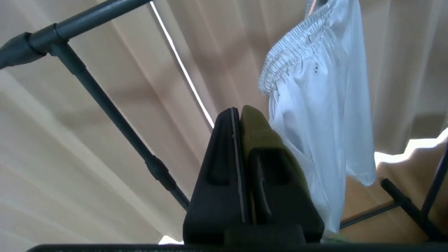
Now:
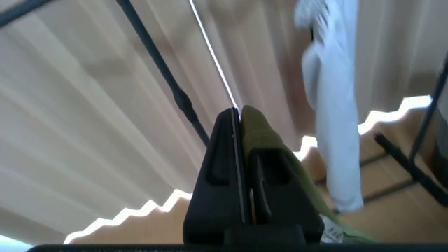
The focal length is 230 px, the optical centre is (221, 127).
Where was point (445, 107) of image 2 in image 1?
out of view
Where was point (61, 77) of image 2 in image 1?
[35, 126]
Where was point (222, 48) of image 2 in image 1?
[210, 97]
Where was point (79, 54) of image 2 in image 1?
[53, 105]
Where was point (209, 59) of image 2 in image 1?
[196, 107]
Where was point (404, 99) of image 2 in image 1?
[410, 140]
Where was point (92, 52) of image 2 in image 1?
[67, 102]
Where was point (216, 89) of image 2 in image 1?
[205, 136]
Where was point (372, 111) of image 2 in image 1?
[375, 153]
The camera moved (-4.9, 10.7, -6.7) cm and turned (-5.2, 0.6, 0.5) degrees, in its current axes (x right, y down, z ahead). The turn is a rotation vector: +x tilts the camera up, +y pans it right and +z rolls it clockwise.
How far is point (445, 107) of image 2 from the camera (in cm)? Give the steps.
In image 1: out of view, so can't triangulate
Estimated depth: about 84.1 cm
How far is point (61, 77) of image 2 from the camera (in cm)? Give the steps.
In image 1: (35, 126)
Lens distortion: small
Without the rotation = (35, 126) rotated by (5.2, -0.6, -0.5) degrees = (30, 107)
Shift in x = 30 - 61 = -31 px
Pixels from centre = 30 - 221 = -191 px
Depth = (focal length * move right - pixels from centre * move ahead) / shift = (230 * (-4.9) - (-191) * (-6.7)) / (-31) = (-1127 - 1279.7) / (-31) = -2406.7 / (-31) = 77.6 cm
